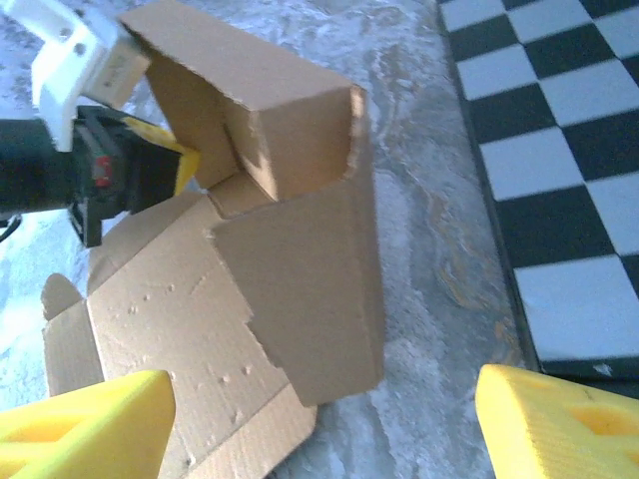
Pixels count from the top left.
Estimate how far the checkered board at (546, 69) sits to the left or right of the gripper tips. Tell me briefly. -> Around 0.133 m to the right.
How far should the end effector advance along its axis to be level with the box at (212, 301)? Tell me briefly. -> Close to 0.163 m.
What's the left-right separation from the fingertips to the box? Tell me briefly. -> It's 0.078 m to the left.
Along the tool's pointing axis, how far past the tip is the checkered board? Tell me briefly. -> 0.179 m.
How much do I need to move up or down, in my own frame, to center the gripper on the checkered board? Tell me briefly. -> Estimate: 0.066 m up.
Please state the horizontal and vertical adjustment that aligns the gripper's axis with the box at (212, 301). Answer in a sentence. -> It's 0.078 m to the left and 0.086 m down in the gripper's frame.
